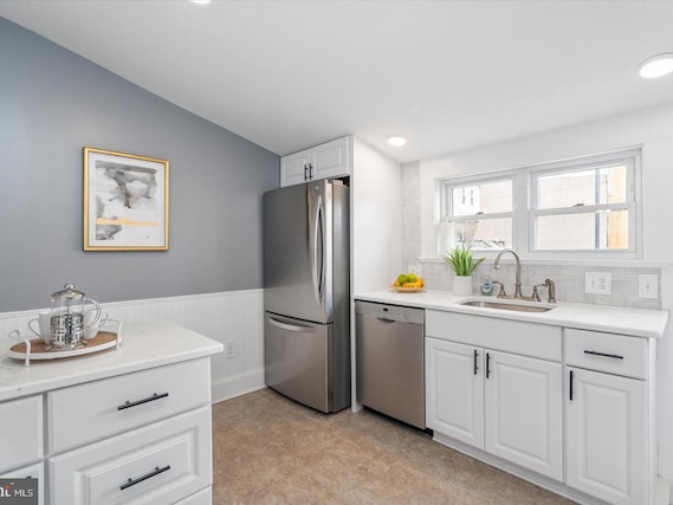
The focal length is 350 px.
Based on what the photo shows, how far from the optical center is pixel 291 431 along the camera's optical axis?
2441 millimetres

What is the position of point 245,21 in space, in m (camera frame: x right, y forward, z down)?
(-0.47, 1.81, -1.19)

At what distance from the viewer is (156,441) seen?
1.26 meters

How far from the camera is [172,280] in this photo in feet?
8.85

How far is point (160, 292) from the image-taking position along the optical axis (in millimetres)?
2641

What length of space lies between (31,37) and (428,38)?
7.76ft

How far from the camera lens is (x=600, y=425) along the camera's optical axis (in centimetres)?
162

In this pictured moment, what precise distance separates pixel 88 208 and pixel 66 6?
1.13 metres

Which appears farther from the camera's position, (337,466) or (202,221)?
(202,221)

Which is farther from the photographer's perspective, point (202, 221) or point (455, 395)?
point (202, 221)

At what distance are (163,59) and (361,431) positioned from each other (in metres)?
2.75

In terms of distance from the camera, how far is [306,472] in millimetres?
1985

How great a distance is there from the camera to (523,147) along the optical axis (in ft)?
7.96

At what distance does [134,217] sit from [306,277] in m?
1.30

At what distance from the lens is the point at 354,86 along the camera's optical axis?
2179 mm

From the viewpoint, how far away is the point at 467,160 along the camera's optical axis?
271 cm

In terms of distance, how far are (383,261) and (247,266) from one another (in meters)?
1.20

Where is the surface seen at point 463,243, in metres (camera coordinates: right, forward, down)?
(1.04, 2.91, -0.08)

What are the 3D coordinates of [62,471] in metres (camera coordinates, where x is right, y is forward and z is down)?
(-0.84, 1.07, 0.67)

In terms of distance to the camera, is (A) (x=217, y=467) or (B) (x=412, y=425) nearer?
(A) (x=217, y=467)

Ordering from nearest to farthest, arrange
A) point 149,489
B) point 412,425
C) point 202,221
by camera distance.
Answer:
point 149,489 → point 412,425 → point 202,221

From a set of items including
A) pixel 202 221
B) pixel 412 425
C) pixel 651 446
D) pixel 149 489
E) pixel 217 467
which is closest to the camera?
pixel 149 489

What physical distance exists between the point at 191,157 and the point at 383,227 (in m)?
1.66
